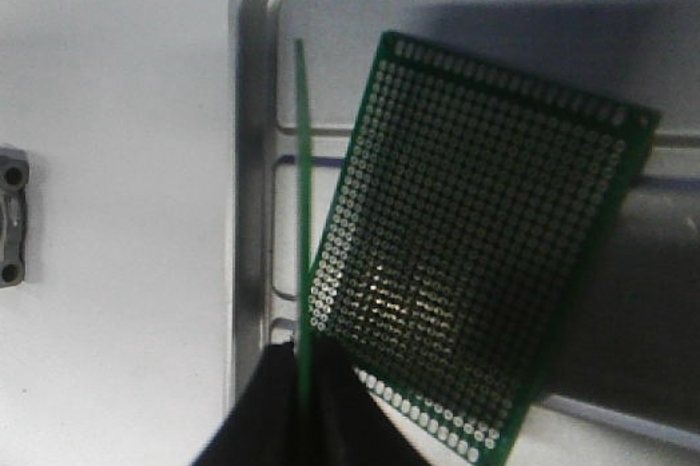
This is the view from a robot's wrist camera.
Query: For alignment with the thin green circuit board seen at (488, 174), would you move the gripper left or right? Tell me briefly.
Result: For the thin green circuit board seen at (488, 174), it's right.
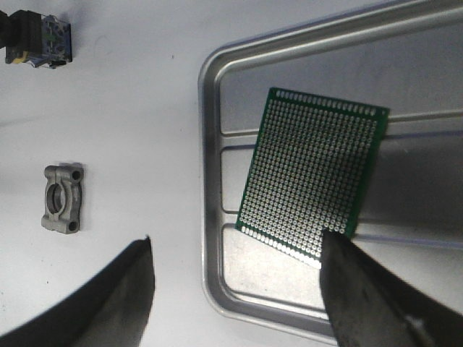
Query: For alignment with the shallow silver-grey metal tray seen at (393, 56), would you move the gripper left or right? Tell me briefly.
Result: For the shallow silver-grey metal tray seen at (393, 56), it's right.
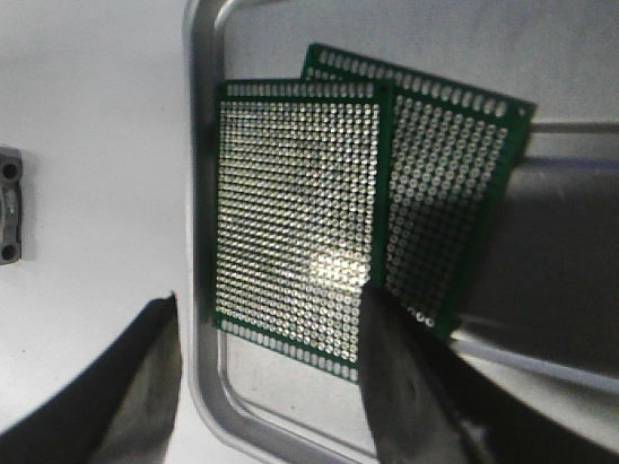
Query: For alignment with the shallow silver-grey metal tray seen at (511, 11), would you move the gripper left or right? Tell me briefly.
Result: For the shallow silver-grey metal tray seen at (511, 11), it's right.
